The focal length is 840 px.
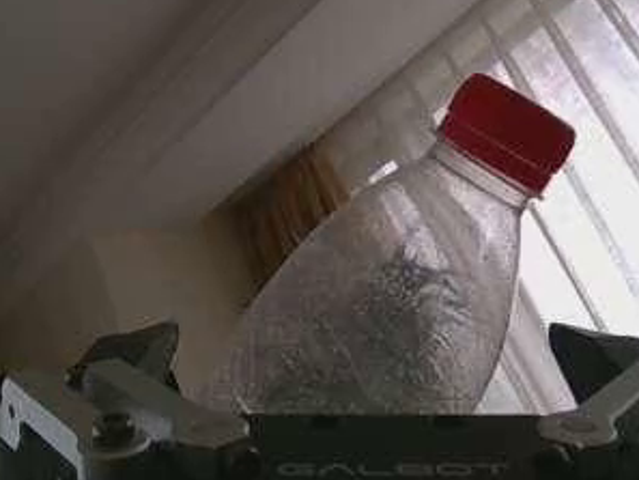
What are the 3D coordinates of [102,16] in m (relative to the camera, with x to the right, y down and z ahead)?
(-0.617, -0.637, 2.341)

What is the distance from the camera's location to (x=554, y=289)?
9.233 ft

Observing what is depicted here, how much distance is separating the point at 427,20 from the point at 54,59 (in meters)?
1.182

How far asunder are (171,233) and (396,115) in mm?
988

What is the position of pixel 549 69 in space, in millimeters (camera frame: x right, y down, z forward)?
(769, -570, 2764)

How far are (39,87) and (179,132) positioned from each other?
44.6cm

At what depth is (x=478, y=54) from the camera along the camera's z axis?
9.612ft

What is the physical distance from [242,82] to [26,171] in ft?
3.067

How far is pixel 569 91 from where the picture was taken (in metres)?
2.724

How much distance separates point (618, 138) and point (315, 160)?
3.808 ft

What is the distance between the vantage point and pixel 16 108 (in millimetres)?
2574

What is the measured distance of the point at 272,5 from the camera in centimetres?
237.3

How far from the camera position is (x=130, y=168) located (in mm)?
2837

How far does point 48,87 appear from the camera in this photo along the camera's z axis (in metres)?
2.553

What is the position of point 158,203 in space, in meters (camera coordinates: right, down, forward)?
(-0.587, -0.139, 3.082)

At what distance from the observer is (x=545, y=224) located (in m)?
2.792

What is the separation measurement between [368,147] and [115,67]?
1080mm

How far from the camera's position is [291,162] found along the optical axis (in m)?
3.347
